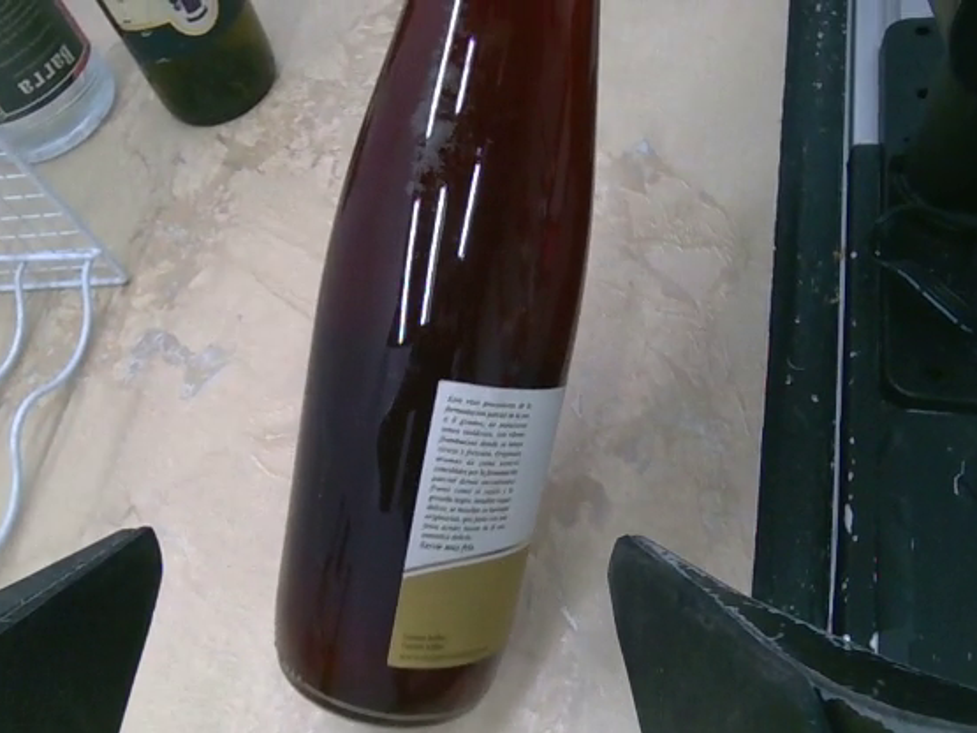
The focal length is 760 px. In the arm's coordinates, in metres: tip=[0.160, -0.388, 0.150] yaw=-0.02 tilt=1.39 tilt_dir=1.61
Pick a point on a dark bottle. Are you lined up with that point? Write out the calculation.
Dark bottle: at (194, 39)
Spot straight below the gripper: (457, 642)
Offset right in the image: about -0.136 m
Offset up in the image: about 0.326 m
Image right, in the arm's axes = (cos(yaw), sin(yaw)) = (cos(-0.02), sin(-0.02)) = (1.000, -0.020)
Image up, in the arm's axes = (-sin(yaw), cos(yaw)) = (0.020, 1.000)
Move = offset right * image right + offset up * image up = -0.136 * (1.000, -0.020) + 0.326 * (0.020, 1.000) = (-0.129, 0.329) m
Target = tip + move = (0.160, -0.388) + (-0.129, 0.329) = (0.031, -0.059) m
Distance to move = sqrt((-0.129)^2 + 0.329^2) = 0.353 m
Lined up (within 0.02 m)? 0.353 >= 0.02, so no
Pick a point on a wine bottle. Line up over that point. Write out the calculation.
Wine bottle: at (449, 303)
Spot straight below the gripper: (457, 642)
Offset right in the image: about 0.014 m
Offset up in the image: about 0.063 m
Image right, in the arm's axes = (cos(yaw), sin(yaw)) = (cos(-0.02), sin(-0.02)) = (1.000, -0.020)
Image up, in the arm's axes = (-sin(yaw), cos(yaw)) = (0.020, 1.000)
Move = offset right * image right + offset up * image up = 0.014 * (1.000, -0.020) + 0.063 * (0.020, 1.000) = (0.015, 0.063) m
Target = tip + move = (0.160, -0.388) + (0.015, 0.063) = (0.175, -0.325) m
Distance to move = sqrt(0.015^2 + 0.063^2) = 0.065 m
Lined up to begin with (within 0.02 m)? 0.065 >= 0.02, so no
